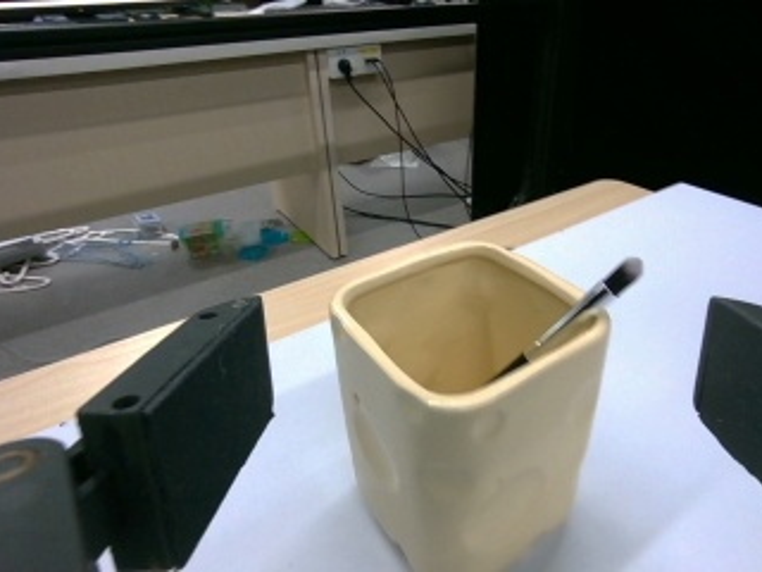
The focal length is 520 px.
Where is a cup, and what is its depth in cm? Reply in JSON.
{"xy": [465, 442], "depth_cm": 15.0}
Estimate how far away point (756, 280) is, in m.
0.406
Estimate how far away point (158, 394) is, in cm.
6.5
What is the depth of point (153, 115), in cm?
126.3
